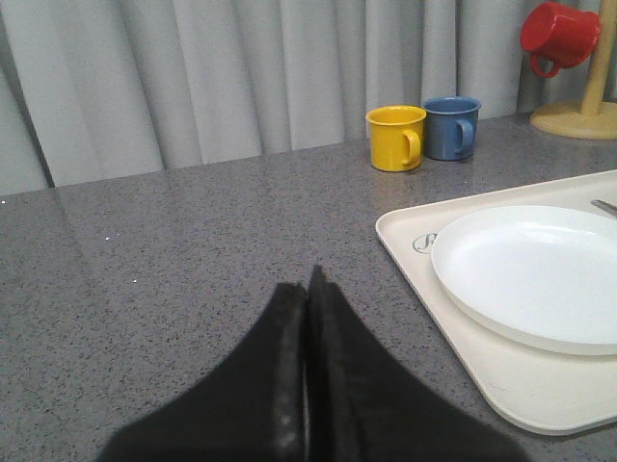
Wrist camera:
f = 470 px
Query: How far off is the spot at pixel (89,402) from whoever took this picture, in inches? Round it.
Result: 13 inches
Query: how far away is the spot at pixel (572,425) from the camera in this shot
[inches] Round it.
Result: 11 inches
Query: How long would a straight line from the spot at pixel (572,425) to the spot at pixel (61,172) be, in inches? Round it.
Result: 26 inches
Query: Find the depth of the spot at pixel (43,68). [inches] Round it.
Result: 24 inches
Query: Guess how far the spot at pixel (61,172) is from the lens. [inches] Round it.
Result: 27 inches
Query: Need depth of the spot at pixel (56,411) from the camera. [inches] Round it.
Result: 13 inches
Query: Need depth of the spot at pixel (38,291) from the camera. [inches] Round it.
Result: 18 inches
